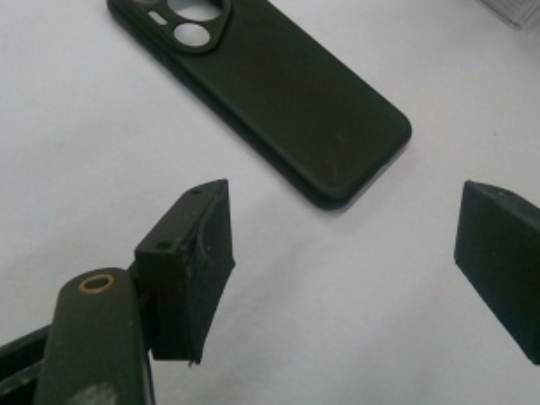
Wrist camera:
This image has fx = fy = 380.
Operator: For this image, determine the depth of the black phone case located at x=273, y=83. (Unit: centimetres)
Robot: 19.4 centimetres
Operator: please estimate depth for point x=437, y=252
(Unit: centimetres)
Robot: 17.9 centimetres
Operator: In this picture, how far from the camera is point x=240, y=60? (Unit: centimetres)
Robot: 19.7 centimetres
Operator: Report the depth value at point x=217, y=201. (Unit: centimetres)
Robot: 9.5 centimetres
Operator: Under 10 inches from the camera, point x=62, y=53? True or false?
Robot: true
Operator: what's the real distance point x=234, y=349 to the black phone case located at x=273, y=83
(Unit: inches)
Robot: 5.0 inches
